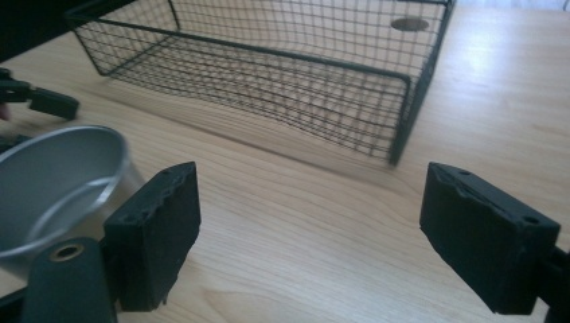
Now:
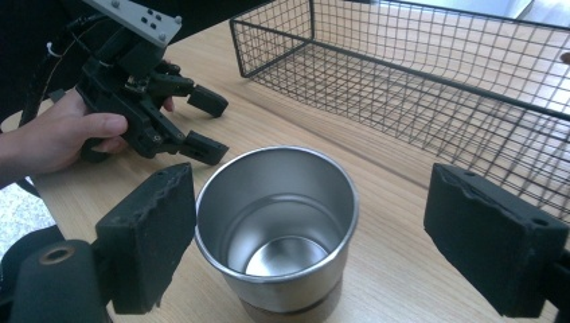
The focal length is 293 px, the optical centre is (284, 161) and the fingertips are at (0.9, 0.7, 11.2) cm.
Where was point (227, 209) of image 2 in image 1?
[30, 203]
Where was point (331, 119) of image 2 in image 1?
[188, 103]
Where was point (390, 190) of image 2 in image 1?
[235, 158]
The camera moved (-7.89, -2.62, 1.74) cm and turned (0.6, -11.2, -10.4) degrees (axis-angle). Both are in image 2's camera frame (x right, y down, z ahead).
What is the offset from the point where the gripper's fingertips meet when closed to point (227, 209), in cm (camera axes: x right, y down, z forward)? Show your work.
In image 1: (30, 203)
Lens distortion: small
Without the rotation = (30, 203) rotated by (-0.6, 11.2, 10.4) degrees = (113, 165)
Parallax in x = 113 − 227 = -114 px
Pixels from centre = 113 − 284 = -171 px
Depth = (focal length × move right − pixels from centre × move ahead) ÷ parallax = (293 × (-7.89) − (-171) × 1.74) ÷ (-114) = (-2311.77 − (-297.54)) ÷ (-114) = -2014.23 ÷ (-114) = 17.7 cm
Right of the camera = (x − centre x) × depth ÷ focal length = (227 − 284) × 17.7 ÷ 293 = -3.4 cm
Down from the camera = (y − centre y) × depth ÷ focal length = (209 − 161) × 17.7 ÷ 293 = 2.9 cm
From the fingertips = (right, down, depth) − fingertips = (-3.4, 2.9, 17.7) − (0.9, 0.7, 11.2) = (-4.3, 2.2, 6.5) cm
Between the fingers? no
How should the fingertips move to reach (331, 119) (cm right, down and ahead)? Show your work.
In image 1: (188, 103)
Lens distortion: small
Without the rotation = (188, 103) rotated by (-0.6, 11.2, 10.4) degrees = (259, 98)
Parallax in x = 259 − 331 = -72 px
Pixels from centre = 259 − 284 = -25 px
Depth = (focal length × move right − pixels from centre × move ahead) ÷ parallax = (293 × (-7.89) − (-25) × 1.74) ÷ (-72) = (-2311.77 − (-43.5)) ÷ (-72) = -2268.27 ÷ (-72) = 31.5 cm
Right of the camera = (x − centre x) × depth ÷ focal length = (331 − 284) × 31.5 ÷ 293 = 5.1 cm
Down from the camera = (y − centre y) × depth ÷ focal length = (119 − 161) × 31.5 ÷ 293 = -4.5 cm
From the fingertips = (right, down, depth) − fingertips = (5.1, -4.5, 31.5) − (0.9, 0.7, 11.2) = (4.2, -5.2, 20.3) cm
Between the fingers? no
